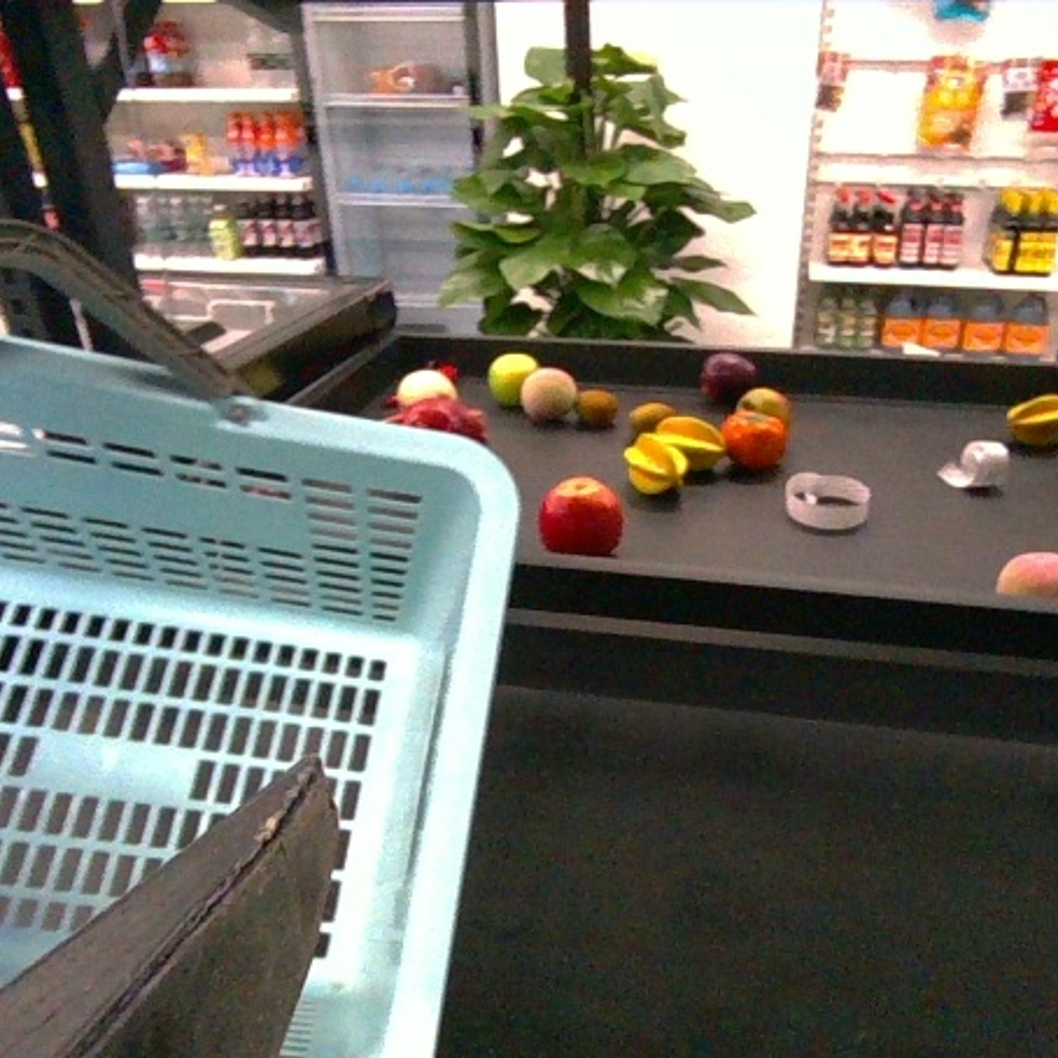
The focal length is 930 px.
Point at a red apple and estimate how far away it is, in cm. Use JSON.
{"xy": [583, 516], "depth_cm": 99.1}
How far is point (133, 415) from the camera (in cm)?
43.2
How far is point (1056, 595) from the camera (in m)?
0.892
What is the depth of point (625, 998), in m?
0.588
